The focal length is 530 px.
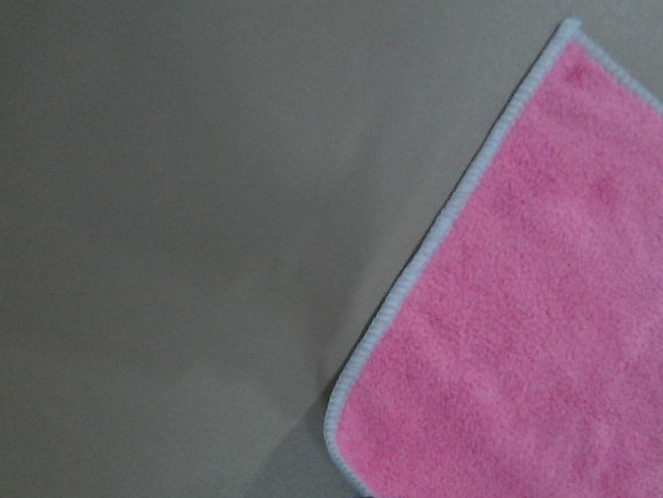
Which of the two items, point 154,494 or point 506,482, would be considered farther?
point 506,482

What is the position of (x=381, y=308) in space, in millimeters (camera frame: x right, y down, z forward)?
(20, 24, 213)

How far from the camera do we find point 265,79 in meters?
0.200

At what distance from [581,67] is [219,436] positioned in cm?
21.4

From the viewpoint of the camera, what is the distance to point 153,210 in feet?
0.638

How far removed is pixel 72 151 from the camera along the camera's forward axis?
188mm

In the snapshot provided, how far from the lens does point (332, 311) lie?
0.210 meters

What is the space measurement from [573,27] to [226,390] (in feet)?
0.684

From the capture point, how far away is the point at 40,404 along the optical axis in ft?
0.623

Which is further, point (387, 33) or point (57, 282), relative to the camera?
point (387, 33)

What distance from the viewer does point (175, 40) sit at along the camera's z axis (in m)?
0.193

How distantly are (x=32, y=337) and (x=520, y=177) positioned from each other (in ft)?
0.653

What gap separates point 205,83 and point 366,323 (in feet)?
0.363

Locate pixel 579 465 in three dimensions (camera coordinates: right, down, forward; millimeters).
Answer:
(108, 94, 230)

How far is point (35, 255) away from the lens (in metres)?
0.187

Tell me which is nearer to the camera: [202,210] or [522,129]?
[202,210]

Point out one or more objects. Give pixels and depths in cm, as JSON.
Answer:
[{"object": "pink towel", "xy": [567, 311], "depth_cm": 22.8}]

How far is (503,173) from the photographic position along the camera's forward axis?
0.222 meters
